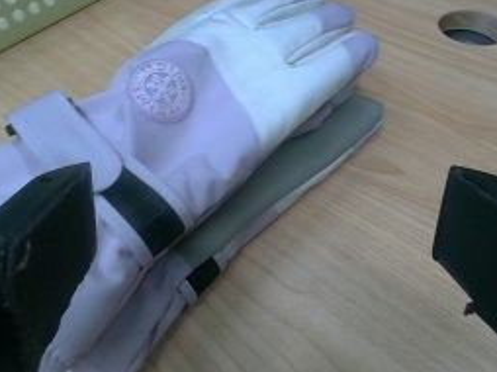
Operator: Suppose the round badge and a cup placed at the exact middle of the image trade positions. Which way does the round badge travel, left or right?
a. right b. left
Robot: a
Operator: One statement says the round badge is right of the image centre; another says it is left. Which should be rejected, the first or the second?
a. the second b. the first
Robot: b
